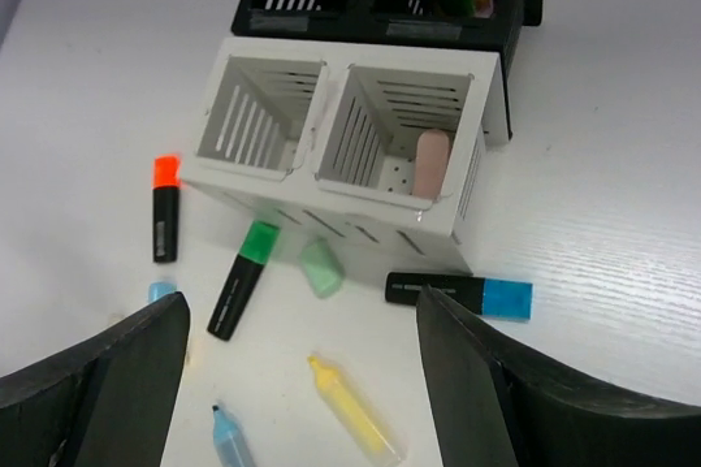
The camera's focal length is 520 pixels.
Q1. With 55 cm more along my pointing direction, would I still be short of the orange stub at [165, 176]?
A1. no

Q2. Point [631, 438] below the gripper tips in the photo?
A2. Yes.

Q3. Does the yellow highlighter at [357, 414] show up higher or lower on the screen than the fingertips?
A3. In the picture, the yellow highlighter at [357, 414] appears lower than the fingertips.

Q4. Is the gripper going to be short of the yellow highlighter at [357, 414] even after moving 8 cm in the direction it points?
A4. no

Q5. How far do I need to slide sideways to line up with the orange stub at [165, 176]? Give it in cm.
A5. 14.2 cm left, roughly.

